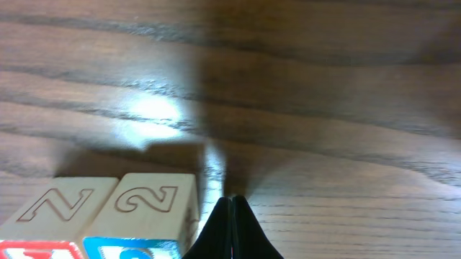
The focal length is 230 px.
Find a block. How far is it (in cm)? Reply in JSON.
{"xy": [142, 229], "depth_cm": 7.3}
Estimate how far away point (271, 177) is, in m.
0.093
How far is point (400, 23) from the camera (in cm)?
6.6
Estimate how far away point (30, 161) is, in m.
0.095
